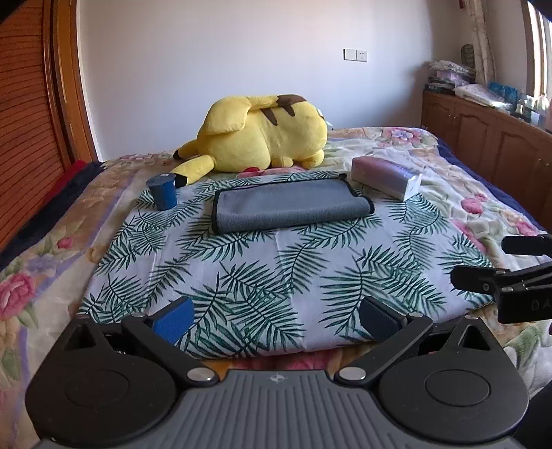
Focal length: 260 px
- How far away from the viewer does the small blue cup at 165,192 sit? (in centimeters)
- 48.6 cm
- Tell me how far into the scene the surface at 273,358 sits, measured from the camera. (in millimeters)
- 253 mm
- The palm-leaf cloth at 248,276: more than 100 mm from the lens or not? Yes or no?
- Yes
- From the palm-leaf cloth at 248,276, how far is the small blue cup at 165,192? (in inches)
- 11.1 in
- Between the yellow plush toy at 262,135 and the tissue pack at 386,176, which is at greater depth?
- The yellow plush toy
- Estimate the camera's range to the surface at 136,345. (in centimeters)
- 7.5 cm
